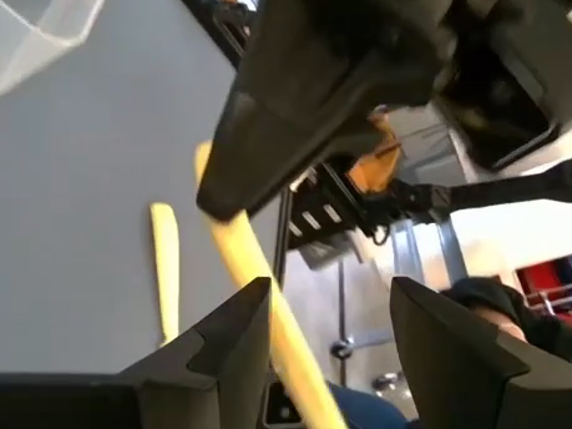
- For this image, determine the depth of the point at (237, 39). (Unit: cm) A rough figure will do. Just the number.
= 57
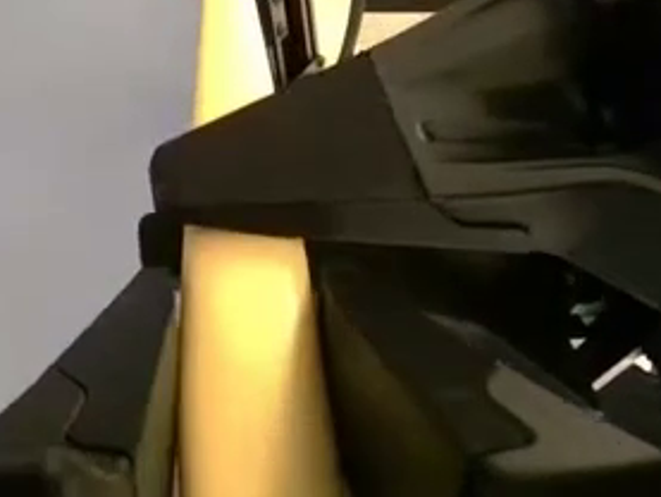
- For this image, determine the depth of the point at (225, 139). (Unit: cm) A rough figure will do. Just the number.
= 11
